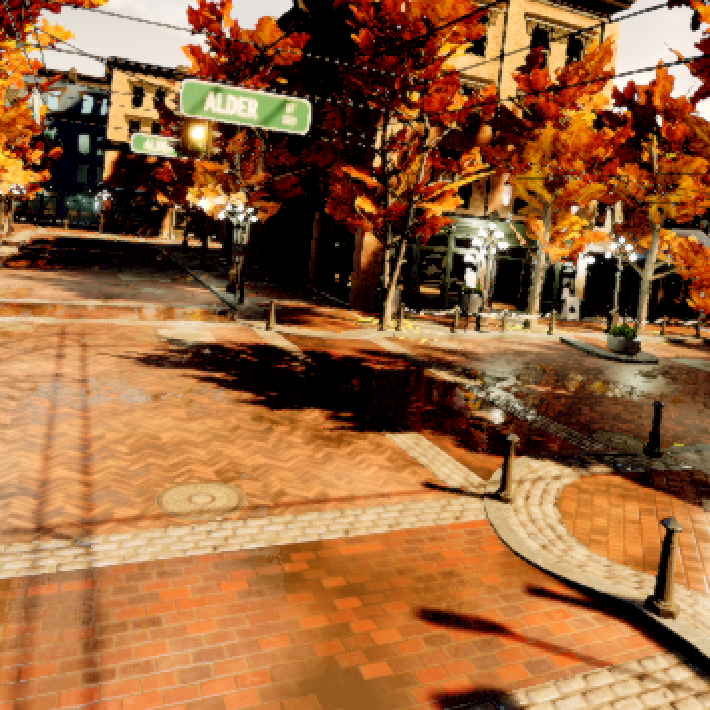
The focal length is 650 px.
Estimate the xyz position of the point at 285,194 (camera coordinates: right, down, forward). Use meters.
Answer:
(-2.79, -6.57, 25.39)

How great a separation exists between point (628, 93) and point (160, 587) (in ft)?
81.9

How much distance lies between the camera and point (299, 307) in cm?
2328

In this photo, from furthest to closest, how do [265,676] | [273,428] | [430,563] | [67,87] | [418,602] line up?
[67,87] → [273,428] → [430,563] → [418,602] → [265,676]

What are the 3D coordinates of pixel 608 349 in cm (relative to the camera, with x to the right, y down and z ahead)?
(818, -29, 2078)

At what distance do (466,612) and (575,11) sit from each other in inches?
1028

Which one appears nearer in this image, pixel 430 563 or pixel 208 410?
pixel 430 563

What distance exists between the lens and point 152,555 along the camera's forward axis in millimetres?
6799

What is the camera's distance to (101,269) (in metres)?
29.9

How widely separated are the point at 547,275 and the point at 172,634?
39.5m

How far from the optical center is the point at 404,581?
22.1 ft

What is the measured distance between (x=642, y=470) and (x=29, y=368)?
11.0 metres

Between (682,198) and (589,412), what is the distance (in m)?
14.3

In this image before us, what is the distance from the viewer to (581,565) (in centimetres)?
727

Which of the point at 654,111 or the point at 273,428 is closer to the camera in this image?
the point at 273,428

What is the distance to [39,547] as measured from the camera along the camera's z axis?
6759 millimetres

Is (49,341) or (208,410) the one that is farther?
(49,341)

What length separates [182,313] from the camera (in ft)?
66.7

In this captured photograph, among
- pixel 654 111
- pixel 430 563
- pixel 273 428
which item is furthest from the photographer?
pixel 654 111

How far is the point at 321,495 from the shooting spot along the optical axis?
851 cm

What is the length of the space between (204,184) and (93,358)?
1339cm

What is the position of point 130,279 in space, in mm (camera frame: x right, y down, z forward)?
(-9380, -3353, 27253)

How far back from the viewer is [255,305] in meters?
22.6
